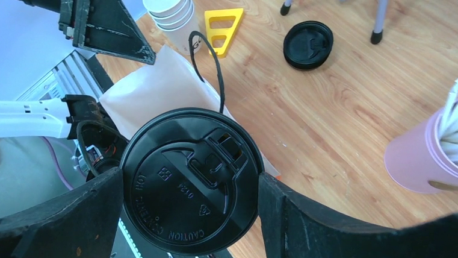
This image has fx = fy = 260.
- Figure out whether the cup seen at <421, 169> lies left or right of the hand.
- Right.
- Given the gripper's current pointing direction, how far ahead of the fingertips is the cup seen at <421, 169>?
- Approx. 4.7 inches.
